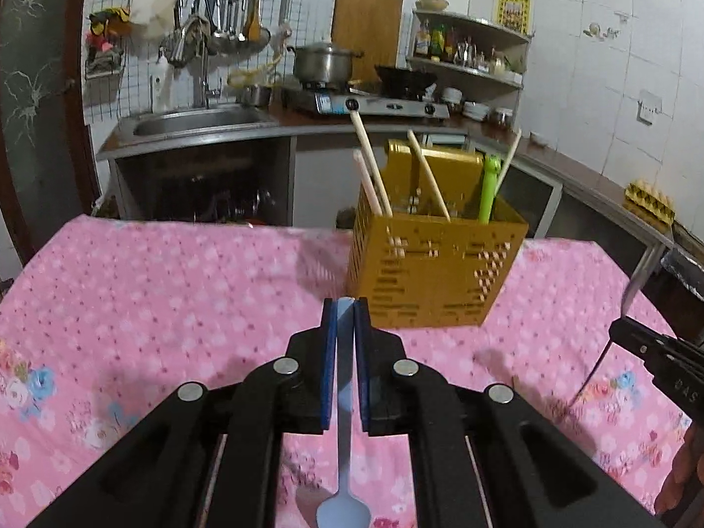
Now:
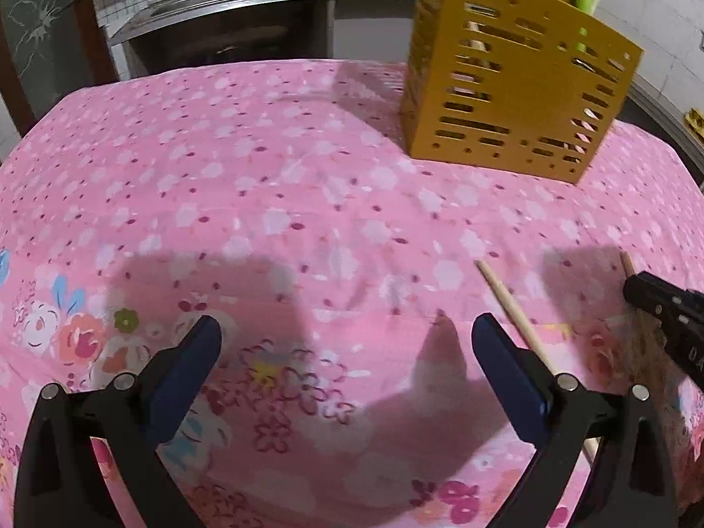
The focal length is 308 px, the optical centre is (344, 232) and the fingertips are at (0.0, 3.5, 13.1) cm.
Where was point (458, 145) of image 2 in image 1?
[383, 319]
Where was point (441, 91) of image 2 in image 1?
[370, 290]
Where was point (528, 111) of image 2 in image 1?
[433, 292]
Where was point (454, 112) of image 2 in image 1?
[379, 301]
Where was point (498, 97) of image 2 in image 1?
[410, 289]
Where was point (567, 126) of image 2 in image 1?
[464, 295]
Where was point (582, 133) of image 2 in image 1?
[478, 295]
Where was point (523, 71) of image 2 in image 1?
[426, 271]
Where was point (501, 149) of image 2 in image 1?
[415, 317]
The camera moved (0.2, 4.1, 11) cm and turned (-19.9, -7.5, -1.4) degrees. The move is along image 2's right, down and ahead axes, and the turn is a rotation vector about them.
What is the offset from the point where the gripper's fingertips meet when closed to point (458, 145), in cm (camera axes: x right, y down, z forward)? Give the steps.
In image 1: (383, 319)
Lens distortion: too large to triangulate
Estimated depth: about 18.9 cm
Right of the camera: about 7.6 cm
Down from the camera: about -5.8 cm
Offset = (right, down, depth) - fingertips = (7.6, -5.8, 18.9) - (0.0, 3.5, 13.1) = (7.6, -9.3, 5.8) cm
Between the fingers? no
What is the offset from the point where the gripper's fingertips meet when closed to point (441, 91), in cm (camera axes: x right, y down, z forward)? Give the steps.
In image 1: (370, 290)
Lens distortion: too large to triangulate
Estimated depth: about 16.1 cm
Right of the camera: about 5.7 cm
Down from the camera: about -8.3 cm
Offset = (right, down, depth) - fingertips = (5.7, -8.3, 16.1) - (0.0, 3.5, 13.1) = (5.7, -11.8, 3.0) cm
Between the fingers? no
